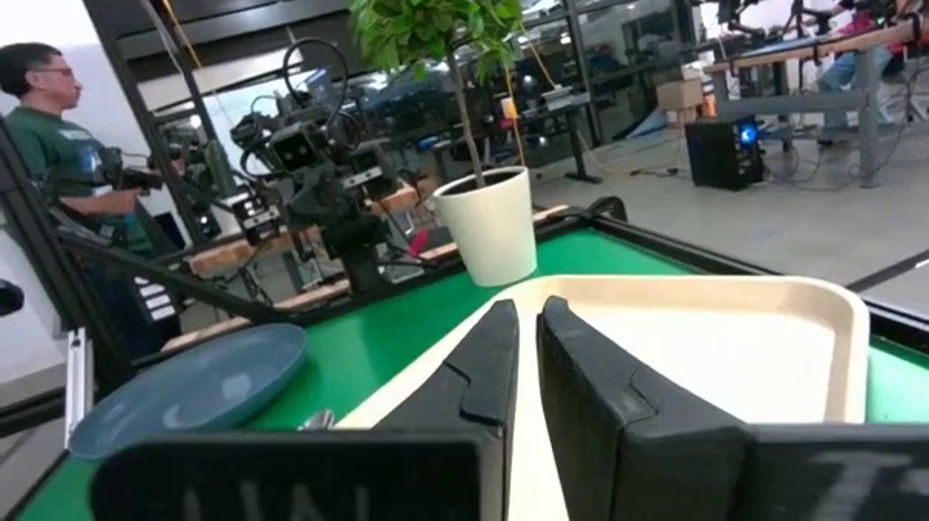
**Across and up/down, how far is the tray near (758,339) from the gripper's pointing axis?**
Right 8.2 inches, down 6.4 inches.

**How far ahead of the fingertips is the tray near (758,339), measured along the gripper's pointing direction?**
10.2 inches.

